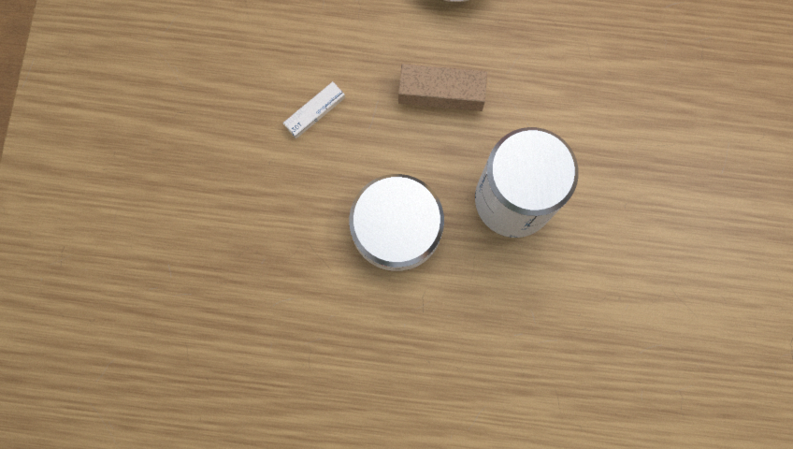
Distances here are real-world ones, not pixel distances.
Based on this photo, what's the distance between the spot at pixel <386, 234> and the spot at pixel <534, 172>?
146 mm
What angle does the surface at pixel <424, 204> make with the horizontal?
0°
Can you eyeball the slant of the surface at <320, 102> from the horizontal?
0°
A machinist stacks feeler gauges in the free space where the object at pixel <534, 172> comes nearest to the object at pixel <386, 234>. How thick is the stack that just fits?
33 mm
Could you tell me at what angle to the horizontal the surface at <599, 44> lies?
0°
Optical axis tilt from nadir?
11°
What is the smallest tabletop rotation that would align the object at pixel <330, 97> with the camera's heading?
48°
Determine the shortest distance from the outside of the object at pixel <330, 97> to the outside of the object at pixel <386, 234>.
84 mm
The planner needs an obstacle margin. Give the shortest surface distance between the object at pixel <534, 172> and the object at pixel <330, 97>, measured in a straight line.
151 mm
